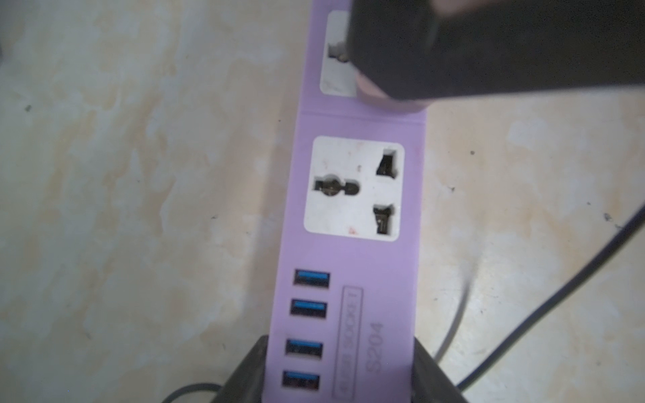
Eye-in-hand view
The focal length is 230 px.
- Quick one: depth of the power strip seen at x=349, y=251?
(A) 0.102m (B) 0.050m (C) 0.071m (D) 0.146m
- C
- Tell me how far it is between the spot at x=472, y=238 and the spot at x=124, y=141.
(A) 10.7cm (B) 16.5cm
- B
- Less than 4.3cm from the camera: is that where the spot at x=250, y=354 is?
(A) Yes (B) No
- B
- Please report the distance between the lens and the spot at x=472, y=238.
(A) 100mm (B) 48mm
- A
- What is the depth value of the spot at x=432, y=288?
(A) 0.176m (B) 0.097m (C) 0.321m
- B
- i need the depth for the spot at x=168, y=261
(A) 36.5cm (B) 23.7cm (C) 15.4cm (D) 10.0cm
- D
